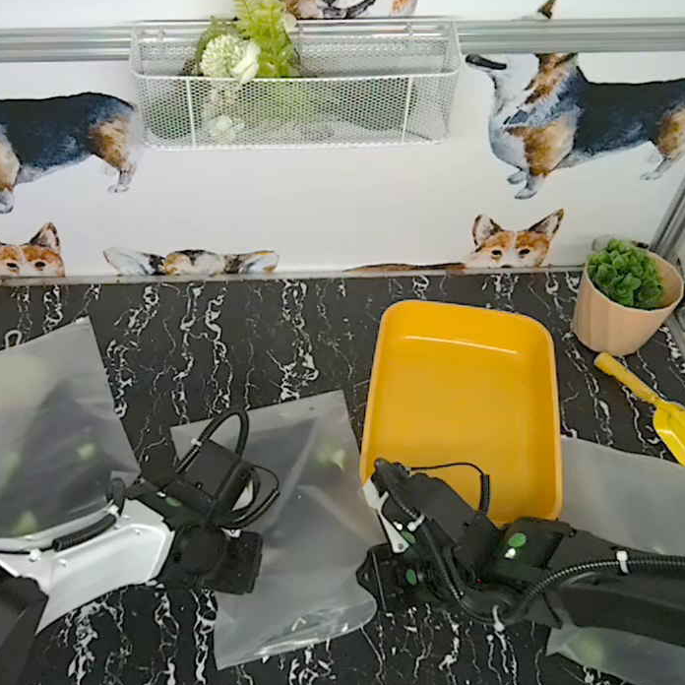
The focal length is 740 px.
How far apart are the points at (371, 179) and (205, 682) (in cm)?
74.2
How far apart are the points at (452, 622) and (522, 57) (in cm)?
74.0
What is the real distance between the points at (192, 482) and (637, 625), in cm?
40.7
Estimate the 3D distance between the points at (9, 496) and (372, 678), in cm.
50.5
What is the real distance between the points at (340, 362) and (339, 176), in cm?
28.6
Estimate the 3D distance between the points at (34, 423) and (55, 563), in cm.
55.2
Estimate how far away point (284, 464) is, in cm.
97.6
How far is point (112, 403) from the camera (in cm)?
106.4
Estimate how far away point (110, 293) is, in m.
1.234
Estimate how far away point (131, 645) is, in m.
0.861
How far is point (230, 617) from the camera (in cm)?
86.4
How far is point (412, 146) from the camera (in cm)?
93.7
